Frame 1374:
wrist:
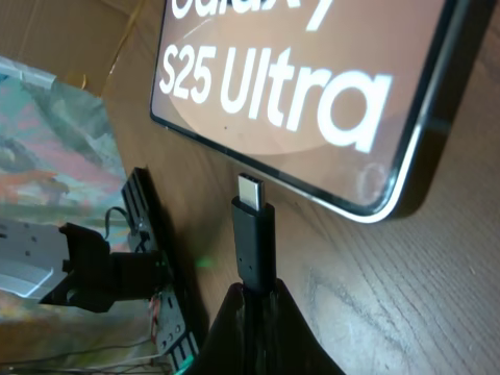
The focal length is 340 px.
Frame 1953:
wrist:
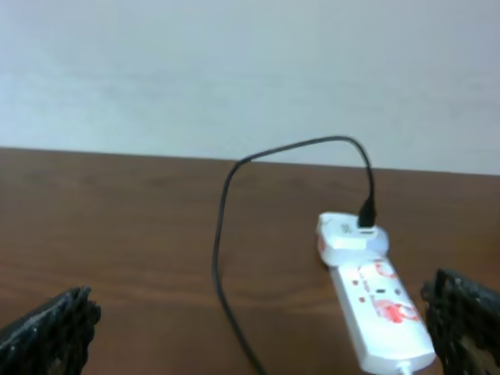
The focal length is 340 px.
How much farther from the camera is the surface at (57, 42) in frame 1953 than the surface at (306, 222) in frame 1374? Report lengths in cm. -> 20.2 cm
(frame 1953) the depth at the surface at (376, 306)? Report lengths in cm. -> roughly 31.0 cm
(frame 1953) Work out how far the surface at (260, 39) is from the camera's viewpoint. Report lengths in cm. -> roughly 53.8 cm
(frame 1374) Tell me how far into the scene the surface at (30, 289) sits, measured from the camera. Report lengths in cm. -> roughly 32.0 cm
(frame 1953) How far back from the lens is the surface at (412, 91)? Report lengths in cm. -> roughly 58.0 cm
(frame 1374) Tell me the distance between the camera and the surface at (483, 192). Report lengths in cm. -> roughly 23.4 cm
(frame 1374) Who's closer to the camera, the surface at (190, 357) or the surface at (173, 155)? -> the surface at (190, 357)
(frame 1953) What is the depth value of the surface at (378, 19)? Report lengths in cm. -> roughly 52.9 cm
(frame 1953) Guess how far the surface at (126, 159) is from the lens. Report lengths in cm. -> roughly 60.6 cm
